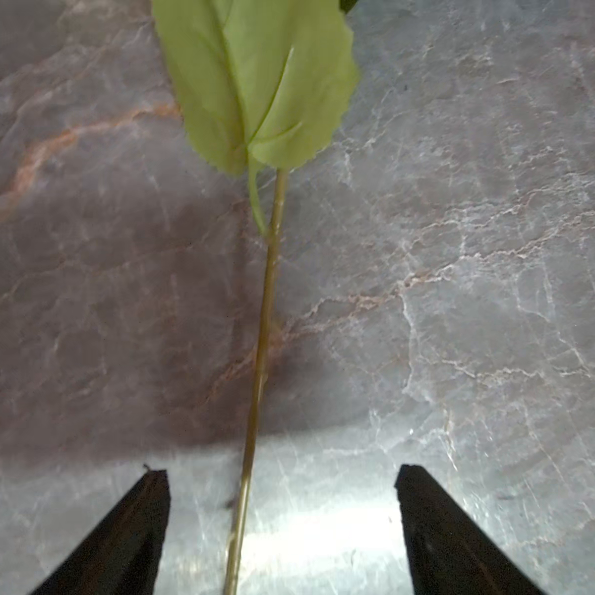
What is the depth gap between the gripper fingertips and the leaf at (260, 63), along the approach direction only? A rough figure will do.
3 inches
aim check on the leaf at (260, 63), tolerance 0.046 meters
no
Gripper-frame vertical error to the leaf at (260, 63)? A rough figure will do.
up by 4 inches
